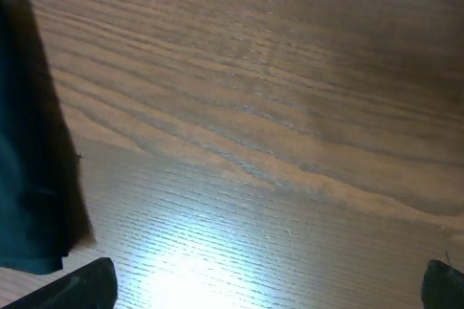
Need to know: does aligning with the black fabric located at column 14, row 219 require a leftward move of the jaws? yes
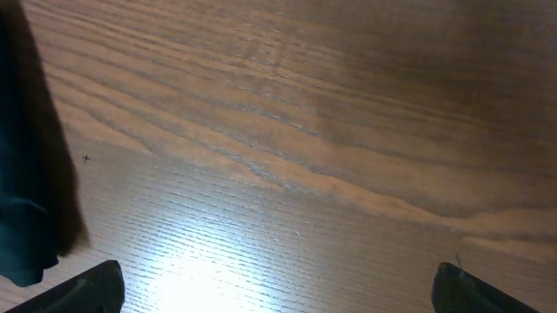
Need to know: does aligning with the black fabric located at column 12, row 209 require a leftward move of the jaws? yes
